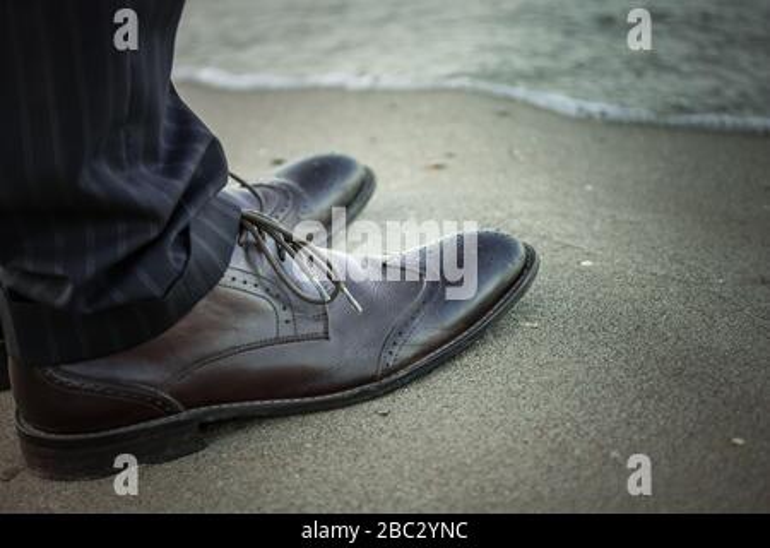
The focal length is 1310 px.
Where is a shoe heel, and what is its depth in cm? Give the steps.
Location: (106, 447)
Opposite edges: (24, 456), (202, 439)
Span in the image = √((202 − 24)² + (456 − 439)²) = 179 px
True span ≈ 8.8 cm
Depth = focal length × true span ÷ span in the image = 1310 × 8.8 ÷ 179 = 64.4 cm
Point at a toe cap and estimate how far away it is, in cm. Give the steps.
Location: (459, 293)
Opposite edges: (384, 372), (510, 237)
Span in the image = √((510 − 384)² + (372 − 237)²) = 185 px
True span ≈ 10.1 cm
Depth = focal length × true span ÷ span in the image = 1310 × 10.1 ÷ 185 = 71.5 cm
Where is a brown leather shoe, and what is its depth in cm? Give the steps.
Location: (267, 346)
Opposite edges: (21, 434), (534, 254)
Span in the image = √((534 − 21)² + (434 − 254)²) = 544 px
True span ≈ 27.6 cm
Depth = focal length × true span ÷ span in the image = 1310 × 27.6 ÷ 544 = 66.5 cm
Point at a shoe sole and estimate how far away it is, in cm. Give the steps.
Location: (190, 425)
Opposite edges: (36, 471), (529, 286)
Span in the image = √((529 − 36)² + (471 − 286)²) = 527 px
True span ≈ 26.1 cm
Depth = focal length × true span ÷ span in the image = 1310 × 26.1 ÷ 527 = 64.9 cm
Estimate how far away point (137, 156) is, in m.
0.602
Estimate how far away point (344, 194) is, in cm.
94.0
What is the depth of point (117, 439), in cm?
64.4
